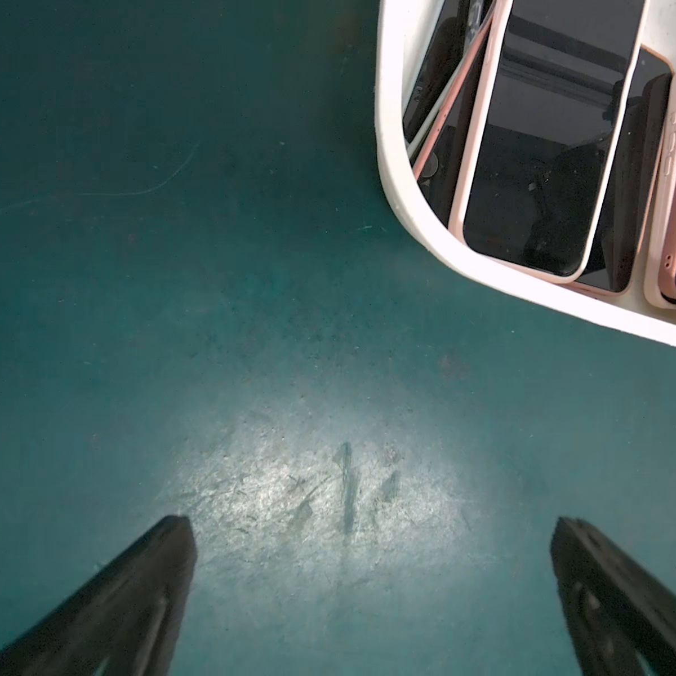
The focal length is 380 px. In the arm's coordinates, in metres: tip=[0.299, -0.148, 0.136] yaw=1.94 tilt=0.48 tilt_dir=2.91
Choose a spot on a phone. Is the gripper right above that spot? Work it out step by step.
Phone: at (555, 85)
Where the gripper would land: (313, 407)
Error right in the picture ≈ 0.105 m
Error up in the picture ≈ 0.148 m
Picture right, in the arm's axes = (cos(yaw), sin(yaw)) = (cos(1.94), sin(1.94)) = (-0.361, 0.933)
Picture up, in the arm's axes = (-sin(yaw), cos(yaw)) = (-0.933, -0.361)
Move = error right * picture right + error up * picture up = 0.105 * (-0.361, 0.933) + 0.148 * (-0.933, -0.361) = (-0.176, 0.045) m
Goal = tip + move = (0.299, -0.148) + (-0.176, 0.045) = (0.123, -0.103) m
Length of the move = sqrt((-0.176)^2 + 0.045^2) = 0.182 m
Lined up (within 0.02 m)? 0.182 >= 0.02, so no
